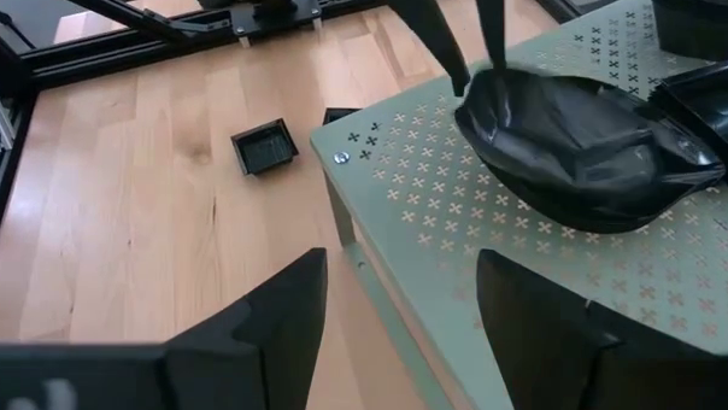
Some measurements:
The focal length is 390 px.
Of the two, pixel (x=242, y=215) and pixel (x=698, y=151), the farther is pixel (x=242, y=215).
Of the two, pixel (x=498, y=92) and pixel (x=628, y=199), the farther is pixel (x=498, y=92).
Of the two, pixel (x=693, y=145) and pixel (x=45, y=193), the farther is pixel (x=45, y=193).
